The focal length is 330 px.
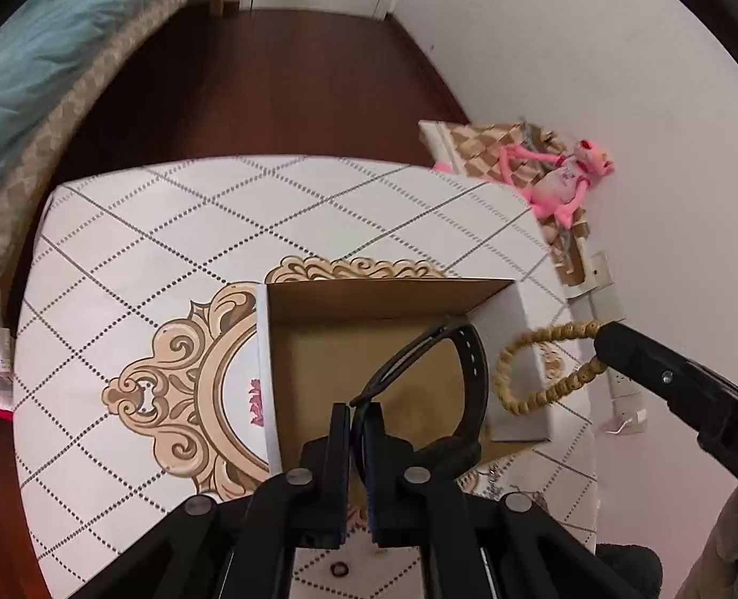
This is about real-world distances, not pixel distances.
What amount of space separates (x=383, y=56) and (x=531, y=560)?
184.0 centimetres

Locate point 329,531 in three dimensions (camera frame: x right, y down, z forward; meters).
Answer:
(-0.009, 0.055, 0.063)

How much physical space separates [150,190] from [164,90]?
1113 millimetres

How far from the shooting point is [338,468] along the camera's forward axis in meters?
0.083

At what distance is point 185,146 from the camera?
0.806m

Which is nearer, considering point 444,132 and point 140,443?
point 140,443

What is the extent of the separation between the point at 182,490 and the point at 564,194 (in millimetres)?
842

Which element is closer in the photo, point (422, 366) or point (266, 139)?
point (422, 366)

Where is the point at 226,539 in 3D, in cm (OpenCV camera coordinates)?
(-3.5, 5.9, 5.9)

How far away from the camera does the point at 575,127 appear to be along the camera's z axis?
66.0cm

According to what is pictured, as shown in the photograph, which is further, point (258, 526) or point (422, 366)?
point (422, 366)

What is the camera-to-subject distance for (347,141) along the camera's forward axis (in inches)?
38.79

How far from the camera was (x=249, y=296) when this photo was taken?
23.6cm

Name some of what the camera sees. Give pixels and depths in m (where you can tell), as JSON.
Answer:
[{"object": "open cardboard box", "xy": [376, 301], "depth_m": 0.224}, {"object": "wooden bead bracelet", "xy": [536, 390]}, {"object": "table", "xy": [164, 220], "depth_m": 0.238}, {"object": "black watch-like band", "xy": [476, 369]}, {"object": "small dark ring", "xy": [338, 568]}]

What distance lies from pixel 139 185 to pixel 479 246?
0.345 meters

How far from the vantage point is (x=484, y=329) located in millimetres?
258

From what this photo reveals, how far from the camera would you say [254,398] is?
0.688 ft

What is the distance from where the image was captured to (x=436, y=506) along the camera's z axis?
65mm
